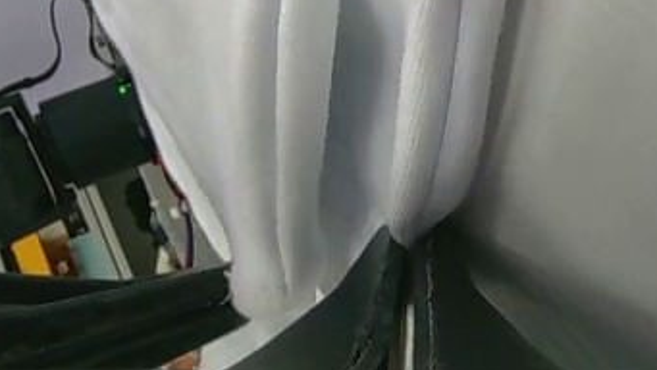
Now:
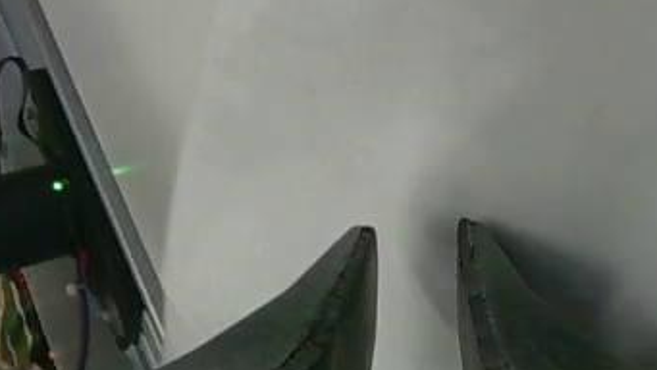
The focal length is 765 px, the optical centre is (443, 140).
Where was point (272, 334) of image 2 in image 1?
on the gripper
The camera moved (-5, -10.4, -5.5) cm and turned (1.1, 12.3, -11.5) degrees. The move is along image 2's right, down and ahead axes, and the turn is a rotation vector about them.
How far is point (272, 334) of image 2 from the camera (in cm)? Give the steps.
Match in image 1: it moves with the camera, so can't triangulate
Estimated depth ≈ 9.0 cm
